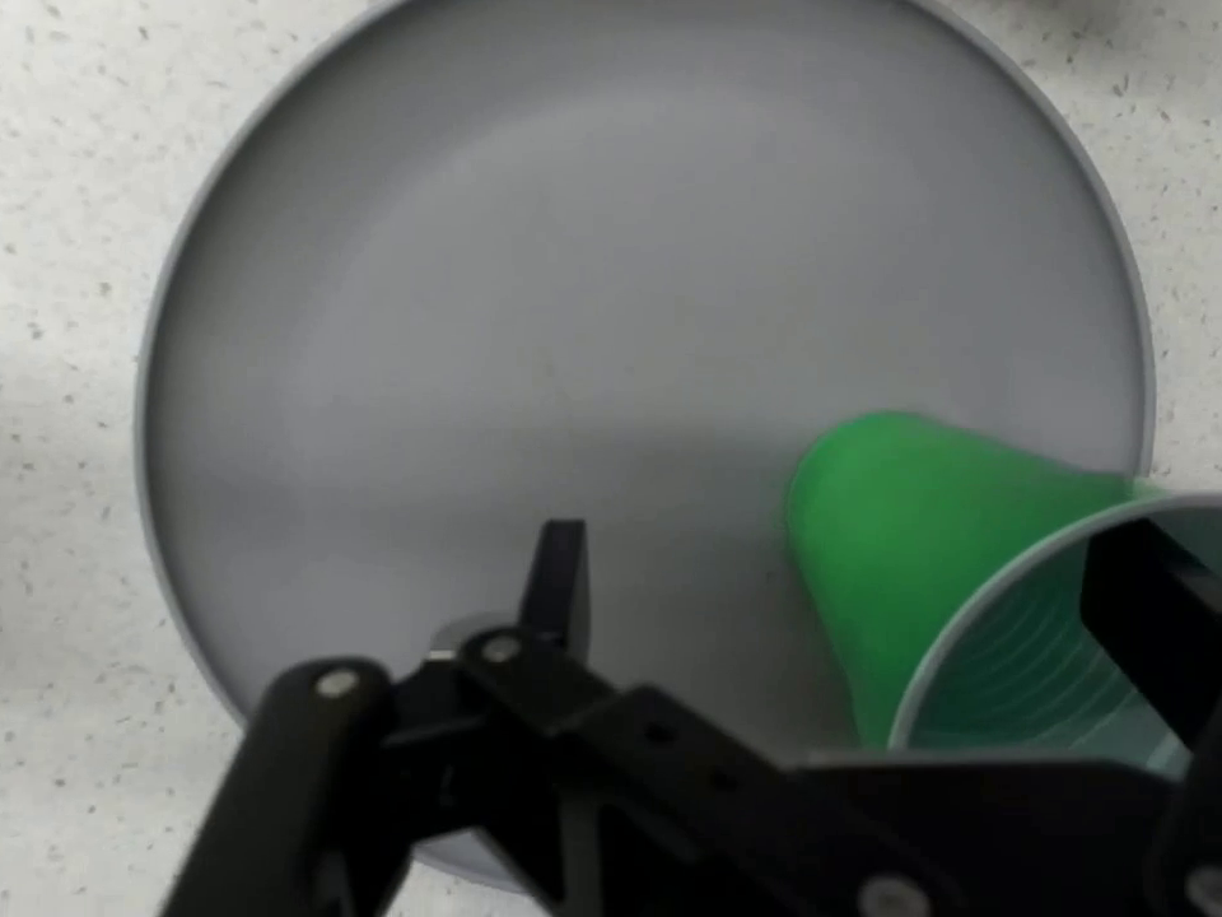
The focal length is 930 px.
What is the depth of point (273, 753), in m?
0.097
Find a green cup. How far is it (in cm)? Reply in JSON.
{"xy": [945, 524], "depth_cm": 18.0}
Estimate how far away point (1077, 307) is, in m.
0.260
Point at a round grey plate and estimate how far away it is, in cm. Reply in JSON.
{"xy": [606, 237], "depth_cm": 24.2}
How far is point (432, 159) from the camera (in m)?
0.231
